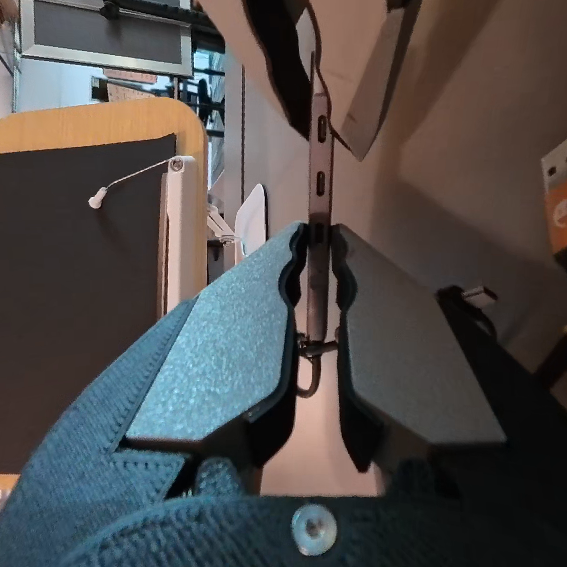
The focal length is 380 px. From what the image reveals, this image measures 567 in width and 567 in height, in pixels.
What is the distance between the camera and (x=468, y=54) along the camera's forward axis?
12.8cm

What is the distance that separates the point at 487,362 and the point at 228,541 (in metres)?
0.057

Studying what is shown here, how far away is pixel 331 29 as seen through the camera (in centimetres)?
9.1

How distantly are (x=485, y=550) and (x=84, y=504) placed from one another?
56mm

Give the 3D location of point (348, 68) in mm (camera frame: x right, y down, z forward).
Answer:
(18, -59, 98)

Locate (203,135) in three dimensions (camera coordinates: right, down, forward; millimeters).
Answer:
(-69, -133, 341)

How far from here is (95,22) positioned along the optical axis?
2.515 feet

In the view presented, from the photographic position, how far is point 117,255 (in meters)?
0.348

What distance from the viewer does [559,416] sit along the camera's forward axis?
2.55 inches

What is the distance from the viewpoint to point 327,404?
254 mm

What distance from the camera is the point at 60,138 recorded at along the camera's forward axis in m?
0.375

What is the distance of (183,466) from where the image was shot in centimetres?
6.4

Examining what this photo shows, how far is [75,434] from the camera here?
0.071 m

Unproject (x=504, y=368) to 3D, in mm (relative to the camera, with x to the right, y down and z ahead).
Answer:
(45, 17, 74)
